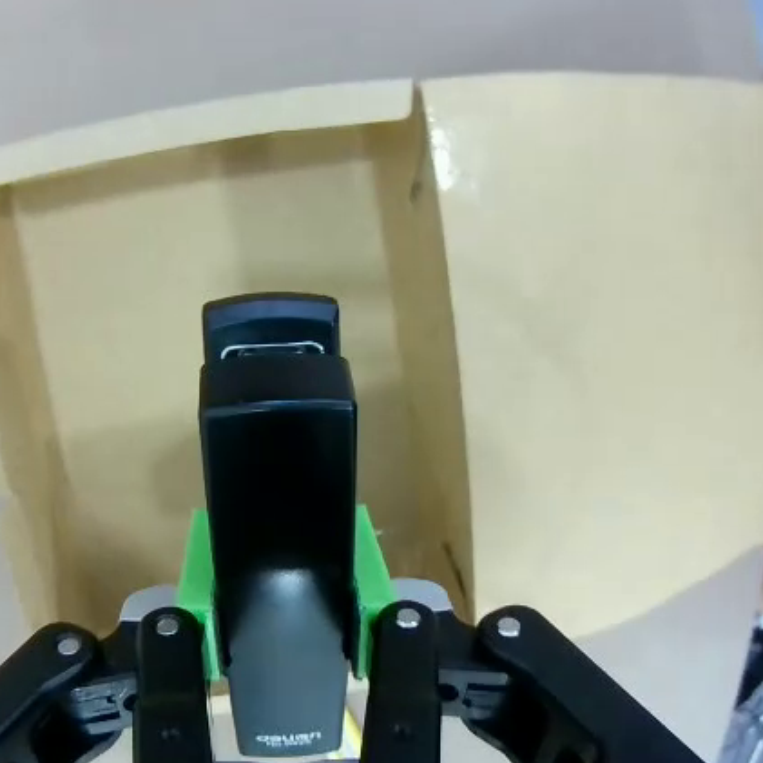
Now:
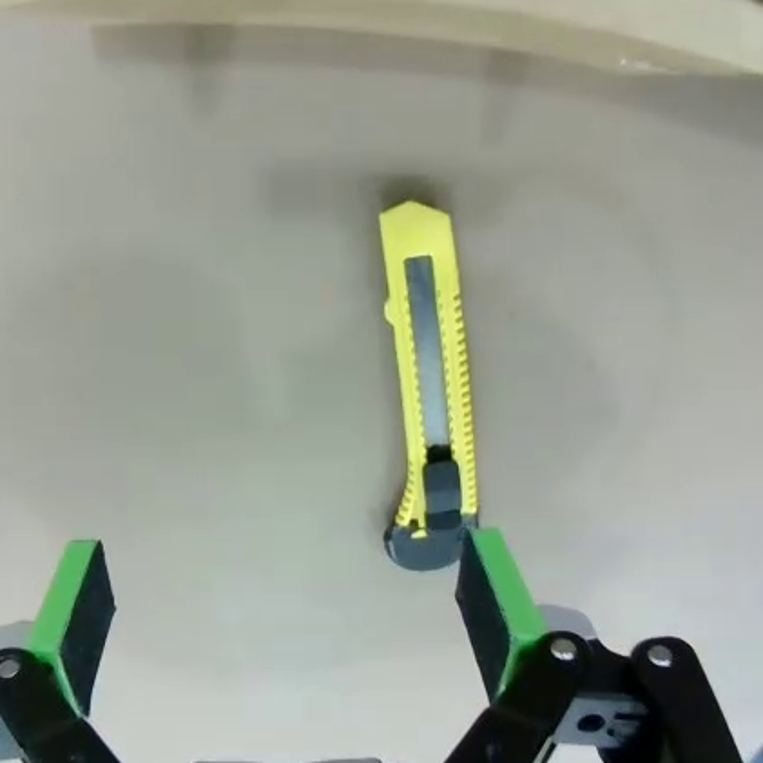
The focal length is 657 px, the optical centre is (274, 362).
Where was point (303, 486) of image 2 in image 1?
out of view
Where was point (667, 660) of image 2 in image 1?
on the gripper
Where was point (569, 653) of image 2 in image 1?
on the gripper
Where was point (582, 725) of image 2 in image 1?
on the gripper
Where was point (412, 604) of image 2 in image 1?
out of view
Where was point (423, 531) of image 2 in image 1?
out of view
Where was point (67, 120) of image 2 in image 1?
hidden
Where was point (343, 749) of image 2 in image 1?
out of view
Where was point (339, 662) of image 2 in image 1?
out of view
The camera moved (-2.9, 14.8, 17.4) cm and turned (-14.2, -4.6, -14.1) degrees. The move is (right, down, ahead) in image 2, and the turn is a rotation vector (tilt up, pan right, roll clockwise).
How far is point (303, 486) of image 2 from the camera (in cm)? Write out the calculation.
In image 1: out of view, so can't triangulate
Estimated depth ≈ 25.5 cm
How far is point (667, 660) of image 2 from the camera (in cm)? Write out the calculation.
In image 1: it moves with the camera, so can't triangulate
Estimated depth ≈ 8.6 cm
